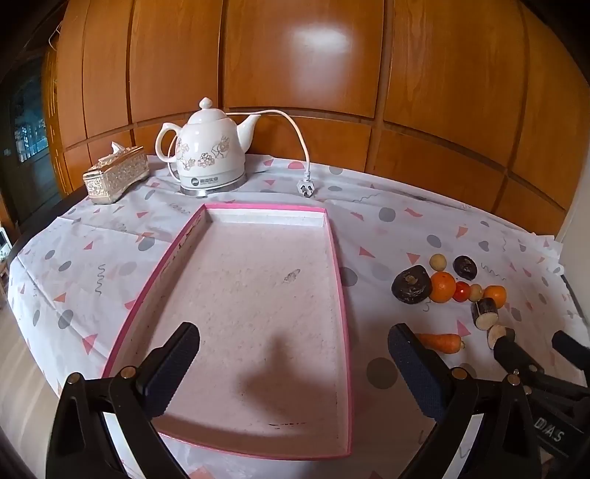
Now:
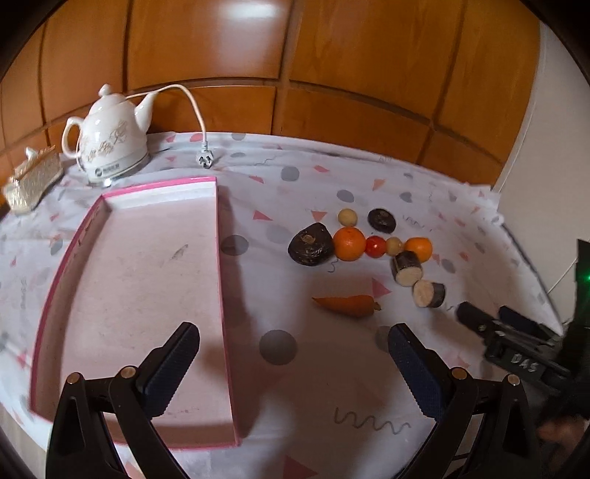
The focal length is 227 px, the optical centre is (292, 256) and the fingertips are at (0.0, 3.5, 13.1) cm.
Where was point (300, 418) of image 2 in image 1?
[391, 436]
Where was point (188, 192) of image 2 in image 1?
[295, 218]
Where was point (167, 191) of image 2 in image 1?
[273, 214]
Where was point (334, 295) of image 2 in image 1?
[428, 331]
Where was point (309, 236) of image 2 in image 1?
[411, 276]
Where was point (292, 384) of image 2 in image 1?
[391, 405]
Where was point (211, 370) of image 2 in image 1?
[323, 388]
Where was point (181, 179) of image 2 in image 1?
[288, 205]
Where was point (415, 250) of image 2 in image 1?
[493, 297]
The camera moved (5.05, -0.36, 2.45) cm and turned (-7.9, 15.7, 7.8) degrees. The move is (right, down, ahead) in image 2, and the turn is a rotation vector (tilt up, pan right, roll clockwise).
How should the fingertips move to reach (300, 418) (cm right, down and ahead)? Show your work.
Match in image 1: (391, 436)
Lens distortion: too large to triangulate
Estimated depth ≈ 13.2 cm
Right of the camera ≈ 0.6 cm
Down from the camera ≈ 11.6 cm
Offset = (right, down, depth) − fingertips = (0.6, 11.6, 13.2) − (0.0, 3.5, 13.1) = (0.6, 8.1, 0.1) cm
Between the fingers? no
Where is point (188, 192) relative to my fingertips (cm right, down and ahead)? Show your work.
Match in image 1: (295, 218)
Lens distortion: too large to triangulate
Estimated depth ≈ 28.4 cm
Right of the camera ≈ -14.6 cm
Down from the camera ≈ -9.0 cm
Offset = (right, down, depth) − fingertips = (-14.6, -9.0, 28.4) − (0.0, 3.5, 13.1) = (-14.6, -12.5, 15.3) cm
Between the fingers? no
